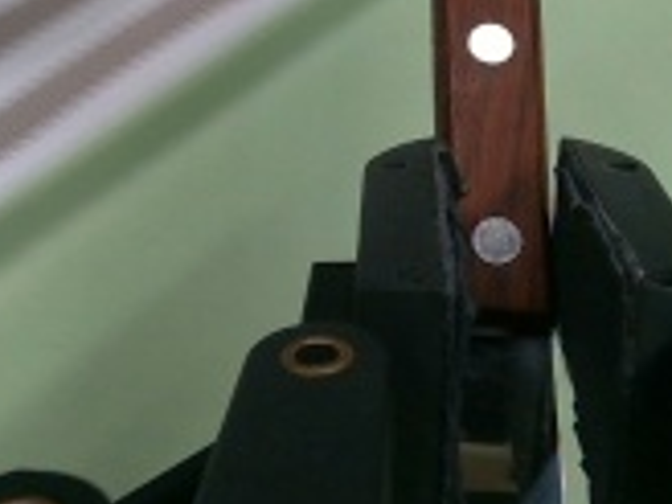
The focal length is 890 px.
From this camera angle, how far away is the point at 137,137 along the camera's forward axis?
19.5 centimetres

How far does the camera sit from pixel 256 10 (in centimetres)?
21.9

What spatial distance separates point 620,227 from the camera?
0.273ft

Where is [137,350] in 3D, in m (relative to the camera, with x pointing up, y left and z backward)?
(-0.019, 0.039, -0.183)

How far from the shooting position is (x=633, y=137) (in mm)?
210

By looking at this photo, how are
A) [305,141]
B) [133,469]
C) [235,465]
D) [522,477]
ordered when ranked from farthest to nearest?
1. [305,141]
2. [133,469]
3. [522,477]
4. [235,465]

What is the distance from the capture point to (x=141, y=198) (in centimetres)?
19.6

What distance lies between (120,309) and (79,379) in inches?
0.61

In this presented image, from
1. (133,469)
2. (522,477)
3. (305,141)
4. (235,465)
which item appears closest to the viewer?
(235,465)

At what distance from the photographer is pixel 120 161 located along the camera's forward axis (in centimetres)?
19.5

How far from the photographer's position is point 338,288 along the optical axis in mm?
90

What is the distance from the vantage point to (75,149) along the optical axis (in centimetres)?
19.1

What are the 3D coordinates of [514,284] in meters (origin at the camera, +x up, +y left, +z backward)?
(-0.003, -0.019, -0.093)

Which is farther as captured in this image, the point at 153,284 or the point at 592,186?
the point at 153,284

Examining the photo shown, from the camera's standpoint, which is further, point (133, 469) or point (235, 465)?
point (133, 469)

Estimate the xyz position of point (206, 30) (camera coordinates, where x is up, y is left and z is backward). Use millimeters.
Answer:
(54, 31, -216)

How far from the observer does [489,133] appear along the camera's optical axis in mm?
97

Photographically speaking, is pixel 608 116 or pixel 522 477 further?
pixel 608 116

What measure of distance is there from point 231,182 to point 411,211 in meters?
0.12

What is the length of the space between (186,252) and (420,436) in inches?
4.77

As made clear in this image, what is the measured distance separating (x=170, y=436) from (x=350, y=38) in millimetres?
101

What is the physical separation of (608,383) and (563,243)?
0.061 feet

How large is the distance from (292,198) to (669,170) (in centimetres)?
9.0
